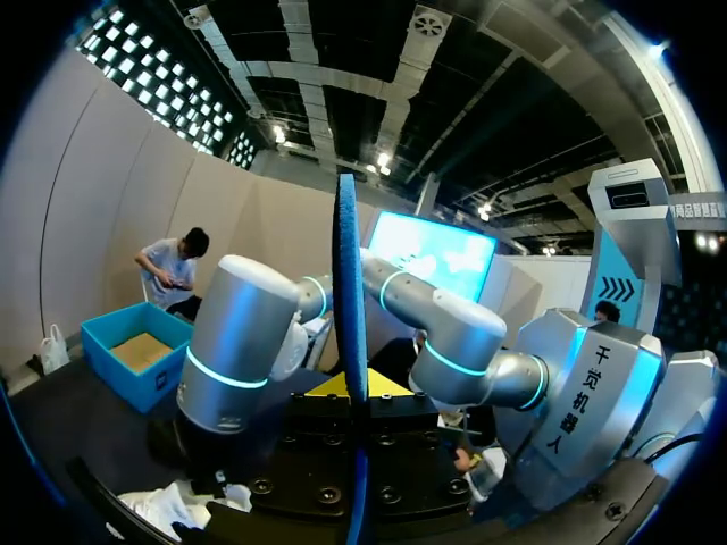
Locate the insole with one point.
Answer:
[349, 342]

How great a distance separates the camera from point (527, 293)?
2.34 metres

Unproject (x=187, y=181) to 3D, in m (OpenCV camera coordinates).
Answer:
(-1.772, -0.989, 1.832)

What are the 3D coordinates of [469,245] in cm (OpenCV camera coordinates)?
(80.1, -23.8, 164.7)

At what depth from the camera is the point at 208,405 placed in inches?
6.94

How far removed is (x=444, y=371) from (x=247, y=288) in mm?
303

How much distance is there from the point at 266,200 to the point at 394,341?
6.619ft

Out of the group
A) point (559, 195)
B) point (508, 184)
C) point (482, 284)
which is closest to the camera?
point (482, 284)

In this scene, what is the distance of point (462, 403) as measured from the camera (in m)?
0.34

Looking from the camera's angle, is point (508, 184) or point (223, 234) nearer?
point (223, 234)

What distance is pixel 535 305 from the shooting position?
2.41 metres

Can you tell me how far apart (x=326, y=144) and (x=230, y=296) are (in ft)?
23.80

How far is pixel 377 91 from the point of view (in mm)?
3507

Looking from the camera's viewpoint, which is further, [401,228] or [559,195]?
[559,195]

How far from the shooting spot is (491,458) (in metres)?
1.04

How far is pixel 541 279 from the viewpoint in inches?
97.91

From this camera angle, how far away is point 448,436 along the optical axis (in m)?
0.94

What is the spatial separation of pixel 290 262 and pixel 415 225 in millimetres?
1298
